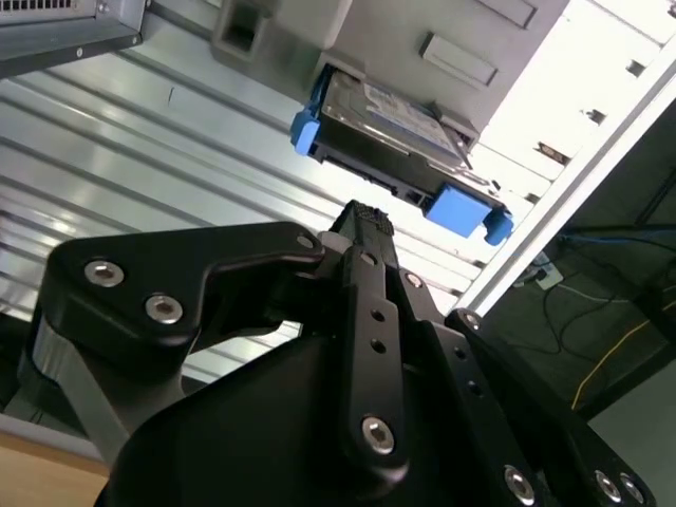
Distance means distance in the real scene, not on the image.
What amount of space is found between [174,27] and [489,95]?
243 mm

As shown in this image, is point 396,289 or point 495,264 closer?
point 396,289

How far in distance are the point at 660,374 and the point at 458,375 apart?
1949 mm

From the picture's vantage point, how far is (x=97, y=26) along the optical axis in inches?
10.47

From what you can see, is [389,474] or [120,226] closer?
[389,474]

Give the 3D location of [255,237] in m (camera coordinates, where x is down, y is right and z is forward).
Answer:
(-0.004, -0.020, 0.103)

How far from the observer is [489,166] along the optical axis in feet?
1.180

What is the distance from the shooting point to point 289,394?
0.073 meters

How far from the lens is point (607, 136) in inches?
13.40

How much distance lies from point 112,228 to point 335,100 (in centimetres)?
30.1

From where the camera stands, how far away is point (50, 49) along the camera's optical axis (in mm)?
218

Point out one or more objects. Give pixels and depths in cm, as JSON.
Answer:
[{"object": "disk", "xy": [393, 135], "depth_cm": 20.7}]

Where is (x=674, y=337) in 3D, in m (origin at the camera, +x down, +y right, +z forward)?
(0.248, 0.978, 1.197)

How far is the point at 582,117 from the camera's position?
0.334 meters

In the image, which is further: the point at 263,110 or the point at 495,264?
the point at 495,264

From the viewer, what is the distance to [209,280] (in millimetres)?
86

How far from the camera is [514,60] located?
0.304 m

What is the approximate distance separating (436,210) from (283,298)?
12.3 centimetres
